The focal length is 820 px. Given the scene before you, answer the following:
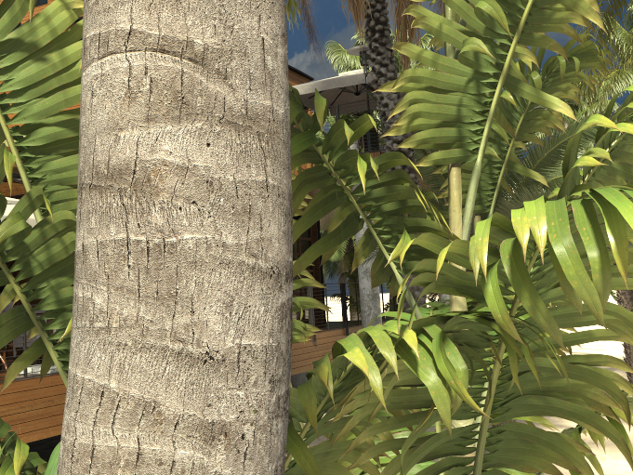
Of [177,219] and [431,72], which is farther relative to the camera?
[431,72]

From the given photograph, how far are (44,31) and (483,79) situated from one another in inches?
65.8

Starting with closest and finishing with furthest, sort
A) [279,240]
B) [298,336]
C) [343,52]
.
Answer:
[279,240] → [298,336] → [343,52]

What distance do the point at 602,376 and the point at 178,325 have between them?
1755mm

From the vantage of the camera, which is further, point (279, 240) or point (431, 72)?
point (431, 72)

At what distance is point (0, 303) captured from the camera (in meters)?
3.14

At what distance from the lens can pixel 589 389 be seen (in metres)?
2.87

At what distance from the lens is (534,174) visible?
5844mm

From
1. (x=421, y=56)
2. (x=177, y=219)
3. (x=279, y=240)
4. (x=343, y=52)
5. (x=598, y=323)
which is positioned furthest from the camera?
(x=343, y=52)

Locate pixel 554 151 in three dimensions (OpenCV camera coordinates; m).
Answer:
(3.34, -1.21, 11.65)

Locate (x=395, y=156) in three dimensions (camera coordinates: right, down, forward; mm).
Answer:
(276, -283, 2883)

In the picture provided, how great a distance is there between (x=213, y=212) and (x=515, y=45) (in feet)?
7.33

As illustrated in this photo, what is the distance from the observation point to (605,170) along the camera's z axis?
350cm

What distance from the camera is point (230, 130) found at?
139 centimetres

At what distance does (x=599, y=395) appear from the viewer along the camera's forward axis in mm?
2881

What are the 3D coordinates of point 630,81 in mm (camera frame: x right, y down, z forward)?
(14317, -7132, 37751)

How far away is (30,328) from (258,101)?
6.04ft

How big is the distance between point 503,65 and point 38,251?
193 cm

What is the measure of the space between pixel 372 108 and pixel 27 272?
658 inches

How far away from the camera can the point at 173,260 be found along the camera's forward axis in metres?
1.35

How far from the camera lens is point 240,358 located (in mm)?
1377

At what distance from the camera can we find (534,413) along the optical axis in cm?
290

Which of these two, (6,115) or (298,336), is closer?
(6,115)
